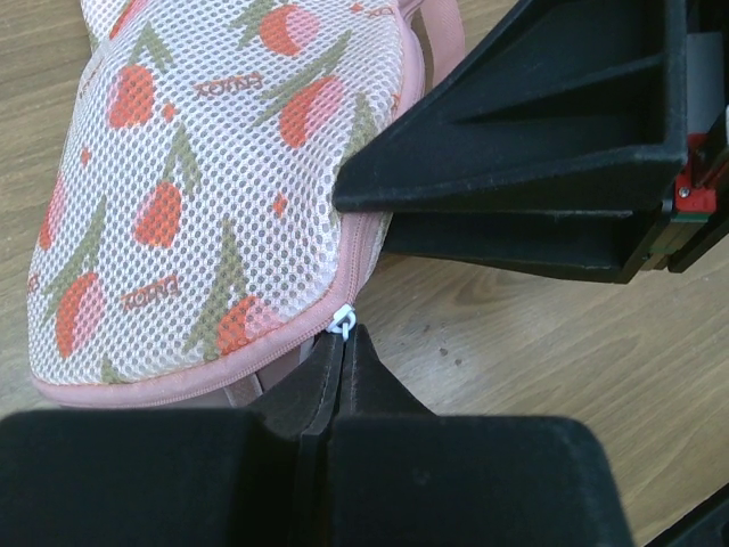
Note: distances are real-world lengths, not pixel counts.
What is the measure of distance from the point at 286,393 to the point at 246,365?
0.043m

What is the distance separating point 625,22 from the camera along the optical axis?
105 millimetres

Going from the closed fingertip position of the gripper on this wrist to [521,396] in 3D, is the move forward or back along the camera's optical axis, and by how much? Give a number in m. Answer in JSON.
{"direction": "forward", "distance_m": 0.115}

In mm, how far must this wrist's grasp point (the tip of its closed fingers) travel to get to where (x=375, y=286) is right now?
104

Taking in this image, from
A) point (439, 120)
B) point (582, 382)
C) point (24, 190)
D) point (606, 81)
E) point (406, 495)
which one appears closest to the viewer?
point (406, 495)

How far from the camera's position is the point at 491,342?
0.263 m

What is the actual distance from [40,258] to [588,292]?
28.3cm

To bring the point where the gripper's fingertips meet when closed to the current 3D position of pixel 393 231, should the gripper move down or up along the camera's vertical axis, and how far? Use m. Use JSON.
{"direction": "up", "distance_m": 0.035}

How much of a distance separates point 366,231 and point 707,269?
28.6cm

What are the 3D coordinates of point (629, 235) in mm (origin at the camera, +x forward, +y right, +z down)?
(126, 74, -12)

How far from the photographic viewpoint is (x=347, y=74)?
14.7 centimetres

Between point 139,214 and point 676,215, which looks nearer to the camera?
point 676,215

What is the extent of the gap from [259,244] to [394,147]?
48mm

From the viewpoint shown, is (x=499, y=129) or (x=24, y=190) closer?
(x=499, y=129)

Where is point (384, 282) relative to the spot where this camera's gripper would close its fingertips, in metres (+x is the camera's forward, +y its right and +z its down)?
(0.103, 0.016, -0.017)

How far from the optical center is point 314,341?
130 millimetres

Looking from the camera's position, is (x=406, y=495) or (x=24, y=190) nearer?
(x=406, y=495)

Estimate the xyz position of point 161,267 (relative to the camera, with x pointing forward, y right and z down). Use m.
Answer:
(0.136, -0.063, -0.004)

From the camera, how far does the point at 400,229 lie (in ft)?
0.513

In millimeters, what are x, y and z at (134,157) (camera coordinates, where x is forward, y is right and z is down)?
(146, -77, -40)

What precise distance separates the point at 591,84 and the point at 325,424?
86mm

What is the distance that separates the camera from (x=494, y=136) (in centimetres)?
11.0

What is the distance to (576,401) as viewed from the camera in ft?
0.890

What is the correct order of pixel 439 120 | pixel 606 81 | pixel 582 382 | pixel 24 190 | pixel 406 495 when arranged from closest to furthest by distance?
pixel 406 495 → pixel 606 81 → pixel 439 120 → pixel 24 190 → pixel 582 382

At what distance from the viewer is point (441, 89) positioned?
0.119 metres

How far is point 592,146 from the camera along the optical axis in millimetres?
99

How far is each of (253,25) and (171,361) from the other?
0.121m
